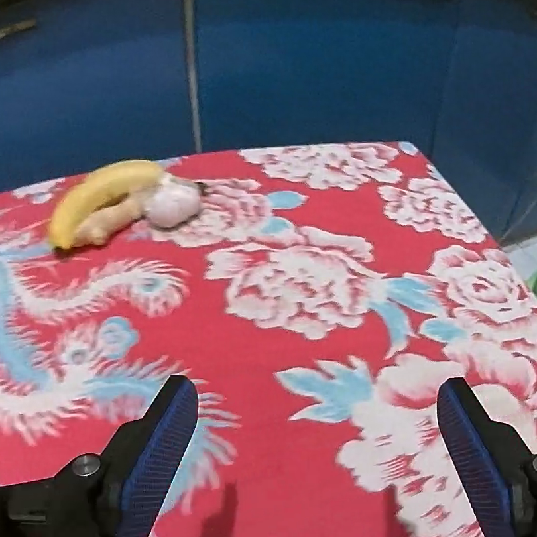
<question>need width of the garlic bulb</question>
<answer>Roughly 0.052 meters.</answer>
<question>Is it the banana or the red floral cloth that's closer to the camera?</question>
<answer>The red floral cloth.</answer>
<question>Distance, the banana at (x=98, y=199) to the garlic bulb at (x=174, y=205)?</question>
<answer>Roughly 0.091 meters.</answer>
